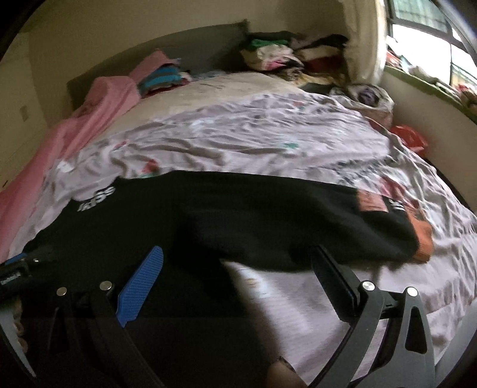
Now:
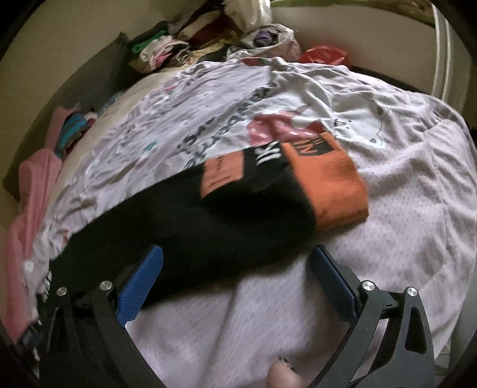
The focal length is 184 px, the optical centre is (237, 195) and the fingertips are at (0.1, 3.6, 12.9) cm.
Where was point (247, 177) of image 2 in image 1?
[390, 213]
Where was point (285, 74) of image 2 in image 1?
[405, 157]
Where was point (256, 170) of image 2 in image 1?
[393, 211]
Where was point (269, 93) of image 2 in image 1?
[392, 164]
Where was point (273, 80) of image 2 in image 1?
[396, 156]
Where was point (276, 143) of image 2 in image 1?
[400, 202]
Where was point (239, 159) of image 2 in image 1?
[380, 200]
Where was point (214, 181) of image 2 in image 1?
[369, 205]
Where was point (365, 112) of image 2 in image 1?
[438, 208]
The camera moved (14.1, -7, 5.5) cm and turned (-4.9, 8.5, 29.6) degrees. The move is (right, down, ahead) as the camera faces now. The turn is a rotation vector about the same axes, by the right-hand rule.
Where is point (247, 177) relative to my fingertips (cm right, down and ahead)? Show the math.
In image 1: (390, 213)
Lens distortion: too large to triangulate
Depth by eye ≈ 13.7 cm
Right of the camera = (x − centre x) × depth ÷ focal length = (247 − 237) × 13.7 ÷ 184 = 0.7 cm
Down from the camera = (y − centre y) × depth ÷ focal length = (177 − 195) × 13.7 ÷ 184 = -1.3 cm
From the fingertips = (right, down, depth) − fingertips = (0.7, -1.3, 13.7) − (0.1, 3.6, 12.9) = (0.6, -4.9, 0.8) cm
Would the fingertips close on that exact spot? no
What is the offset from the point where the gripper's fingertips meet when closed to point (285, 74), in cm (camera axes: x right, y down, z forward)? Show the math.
In image 1: (405, 157)
Lens distortion: too large to triangulate
Depth by eye ≈ 21.1 cm
Right of the camera ≈ 6.9 cm
Down from the camera ≈ -17.1 cm
From the fingertips = (right, down, depth) − fingertips = (6.9, -17.1, 21.1) − (0.1, 3.6, 12.9) = (6.8, -20.7, 8.2) cm
Would the fingertips close on that exact spot? no
